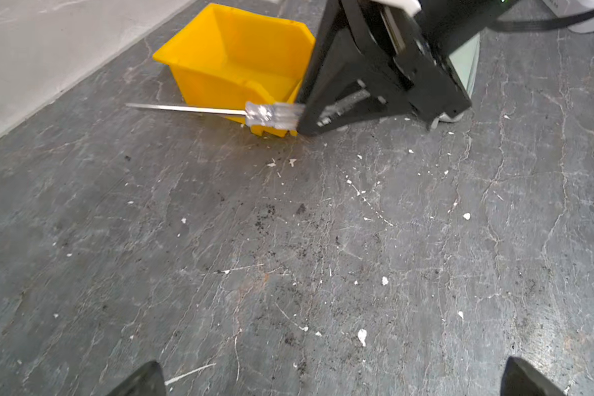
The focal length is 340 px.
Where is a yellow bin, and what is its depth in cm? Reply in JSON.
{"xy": [238, 56], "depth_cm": 47.1}
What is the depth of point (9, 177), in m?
0.407
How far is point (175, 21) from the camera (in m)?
0.588
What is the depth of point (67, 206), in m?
0.383
